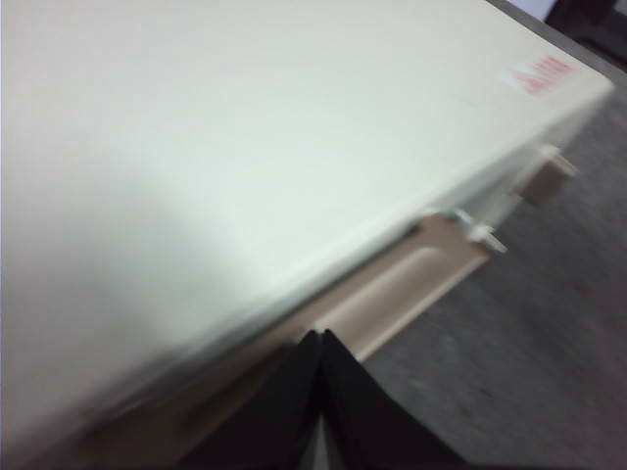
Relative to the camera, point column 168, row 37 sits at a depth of 18.2 cm.
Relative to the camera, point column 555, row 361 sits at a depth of 36.9 cm.
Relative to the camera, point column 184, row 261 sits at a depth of 12.3 cm.
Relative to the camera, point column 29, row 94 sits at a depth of 15.0 cm.
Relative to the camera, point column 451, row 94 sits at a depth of 19.3 cm.
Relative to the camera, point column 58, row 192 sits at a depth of 12.9 cm.
